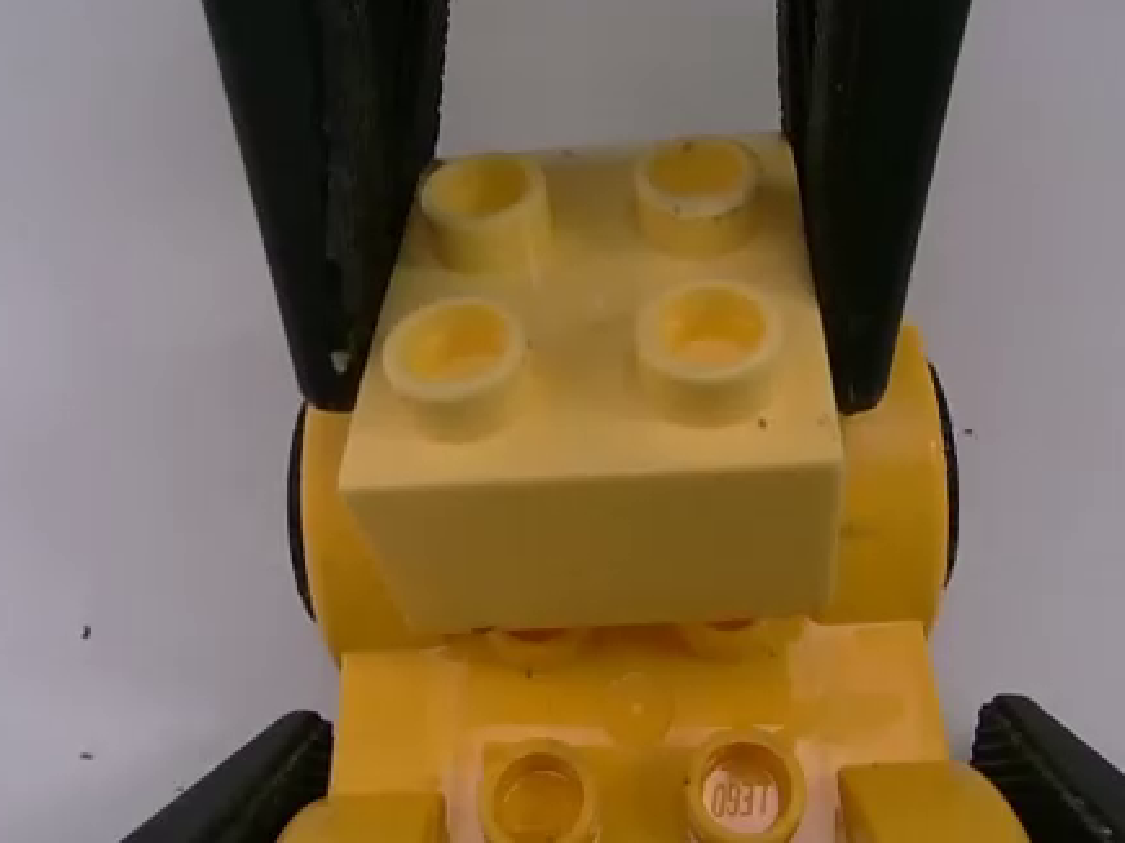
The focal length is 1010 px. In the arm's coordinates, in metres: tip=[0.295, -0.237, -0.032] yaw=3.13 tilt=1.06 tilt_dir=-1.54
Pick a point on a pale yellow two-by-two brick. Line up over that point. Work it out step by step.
Pale yellow two-by-two brick: pixel (596, 539)
Where the gripper would land: (656, 764)
Offset right in the picture ≈ -0.002 m
Offset up in the picture ≈ 0.006 m
Picture right, in the arm's axes = (cos(yaw), sin(yaw)) = (cos(3.13), sin(3.13)) = (-1.000, 0.012)
Picture up, in the arm's axes = (-sin(yaw), cos(yaw)) = (-0.012, -1.000)
Move = offset right × picture right + offset up × picture up = -0.002 × (-1.000, 0.012) + 0.006 × (-0.012, -1.000) = (0.002, -0.006) m
Goal = tip + move = (0.295, -0.237) + (0.002, -0.006) = (0.297, -0.243) m
Length of the move = √(0.002² + (-0.006)²) = 0.006 m
Lined up before the move (within 0.02 m)? 0.006 < 0.02, so yes
